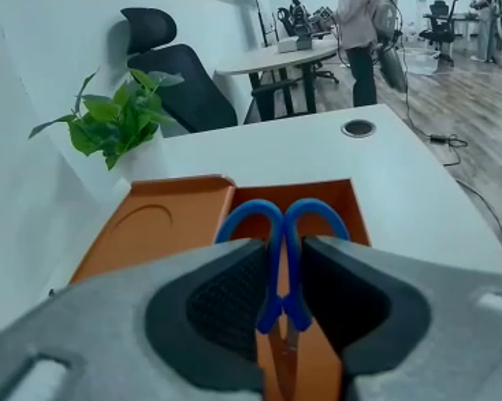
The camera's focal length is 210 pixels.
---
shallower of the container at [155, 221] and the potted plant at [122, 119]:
the container
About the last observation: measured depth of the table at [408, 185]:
22.6 cm
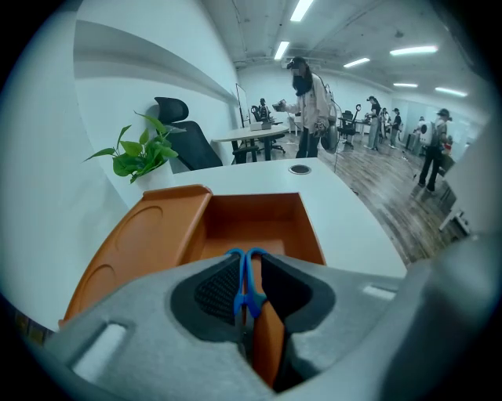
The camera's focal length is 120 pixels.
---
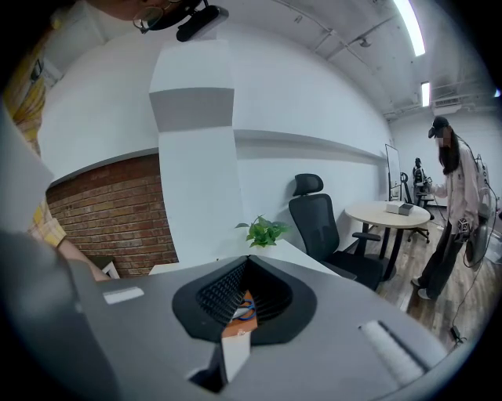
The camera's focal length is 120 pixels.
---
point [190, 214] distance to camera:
56.6 cm
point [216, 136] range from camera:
57.9 cm
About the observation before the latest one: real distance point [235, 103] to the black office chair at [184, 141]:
300.3 cm
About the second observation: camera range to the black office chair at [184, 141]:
64.9 cm
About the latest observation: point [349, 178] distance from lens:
127.9 cm
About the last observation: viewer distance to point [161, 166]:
50.6 cm
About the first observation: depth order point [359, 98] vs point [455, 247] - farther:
point [359, 98]
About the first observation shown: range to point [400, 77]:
106.4 cm
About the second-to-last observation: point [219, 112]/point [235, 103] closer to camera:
point [219, 112]
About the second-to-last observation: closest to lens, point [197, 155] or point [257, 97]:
point [197, 155]
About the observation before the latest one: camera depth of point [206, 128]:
123.8 cm
